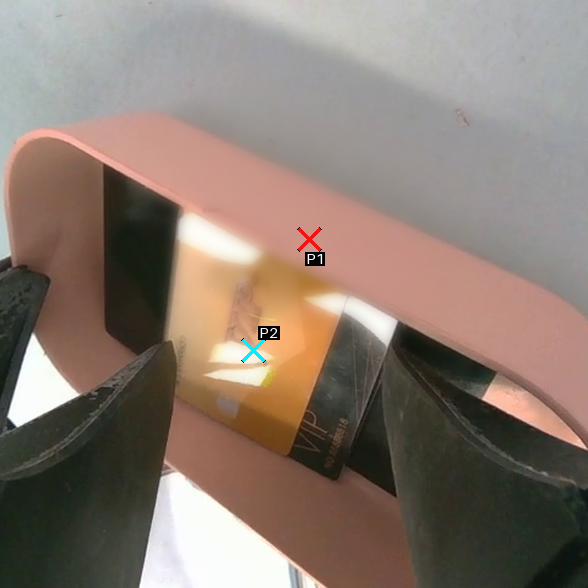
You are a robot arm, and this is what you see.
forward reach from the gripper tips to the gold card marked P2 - 0.5 inches.
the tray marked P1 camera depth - 4.7 inches.
